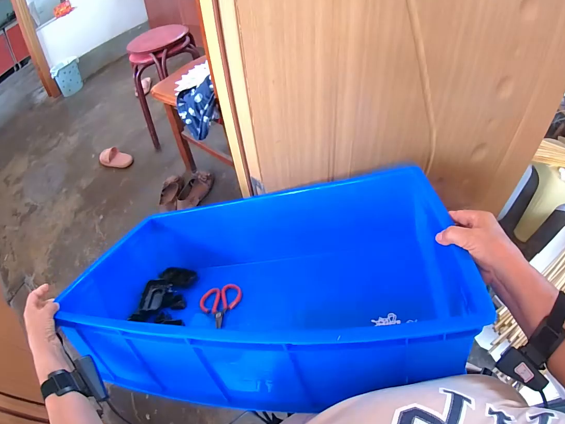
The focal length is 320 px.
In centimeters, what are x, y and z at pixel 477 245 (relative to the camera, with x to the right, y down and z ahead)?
(21.9, 3.9, 31.1)

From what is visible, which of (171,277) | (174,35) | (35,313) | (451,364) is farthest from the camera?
(174,35)

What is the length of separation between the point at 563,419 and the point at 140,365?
526 millimetres

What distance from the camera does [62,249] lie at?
3.503ft

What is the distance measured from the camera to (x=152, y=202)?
117.0cm

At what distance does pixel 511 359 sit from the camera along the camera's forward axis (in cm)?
25.8

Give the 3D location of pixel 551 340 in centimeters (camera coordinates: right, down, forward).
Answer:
(27.3, 13.8, 22.1)

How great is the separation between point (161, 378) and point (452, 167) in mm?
744

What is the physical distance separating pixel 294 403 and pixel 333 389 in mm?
63

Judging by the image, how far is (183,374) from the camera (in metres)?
0.38

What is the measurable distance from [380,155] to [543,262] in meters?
0.59

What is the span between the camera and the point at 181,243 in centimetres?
73.1

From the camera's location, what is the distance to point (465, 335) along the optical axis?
0.818ft

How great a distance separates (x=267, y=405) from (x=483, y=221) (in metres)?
0.36

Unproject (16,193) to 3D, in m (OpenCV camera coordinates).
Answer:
(-1.440, -0.083, 1.268)

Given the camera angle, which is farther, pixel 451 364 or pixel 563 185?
pixel 563 185

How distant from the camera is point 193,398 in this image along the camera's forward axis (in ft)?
1.35

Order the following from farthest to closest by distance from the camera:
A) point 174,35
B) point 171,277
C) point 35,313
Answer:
point 174,35 > point 171,277 > point 35,313

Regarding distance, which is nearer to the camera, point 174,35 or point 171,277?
point 171,277

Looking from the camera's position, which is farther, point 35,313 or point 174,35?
point 174,35

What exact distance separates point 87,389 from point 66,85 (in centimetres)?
230.3

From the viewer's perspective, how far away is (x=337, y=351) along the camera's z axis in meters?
0.29

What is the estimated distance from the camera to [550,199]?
2.667ft
